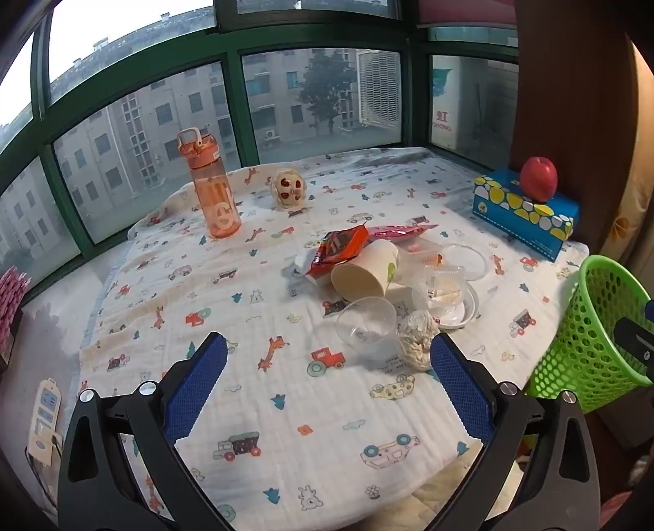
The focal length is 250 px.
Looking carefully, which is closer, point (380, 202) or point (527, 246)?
point (527, 246)

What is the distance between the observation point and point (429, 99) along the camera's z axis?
75.1cm

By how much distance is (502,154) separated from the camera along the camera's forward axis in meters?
0.98

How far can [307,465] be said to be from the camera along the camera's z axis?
18.1 cm

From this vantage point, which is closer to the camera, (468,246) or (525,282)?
(525,282)

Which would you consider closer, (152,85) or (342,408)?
(342,408)

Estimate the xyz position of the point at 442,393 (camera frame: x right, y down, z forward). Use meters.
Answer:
(0.119, 0.136, 0.221)

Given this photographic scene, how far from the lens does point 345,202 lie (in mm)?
559

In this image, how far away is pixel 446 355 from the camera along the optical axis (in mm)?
93

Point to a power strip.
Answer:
[45,421]

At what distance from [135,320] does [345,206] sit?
1.586ft

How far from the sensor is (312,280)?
0.35 meters

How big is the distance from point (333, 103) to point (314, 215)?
43.9cm

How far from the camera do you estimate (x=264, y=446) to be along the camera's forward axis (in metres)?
0.20

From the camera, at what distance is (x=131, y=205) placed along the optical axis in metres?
0.57

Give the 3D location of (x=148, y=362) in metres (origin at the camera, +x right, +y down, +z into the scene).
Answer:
(-0.260, 0.143, 0.275)

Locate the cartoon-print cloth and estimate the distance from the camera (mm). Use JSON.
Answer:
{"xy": [245, 294], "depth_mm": 368}

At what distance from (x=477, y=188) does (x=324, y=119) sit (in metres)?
0.52

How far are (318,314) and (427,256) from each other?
0.17m
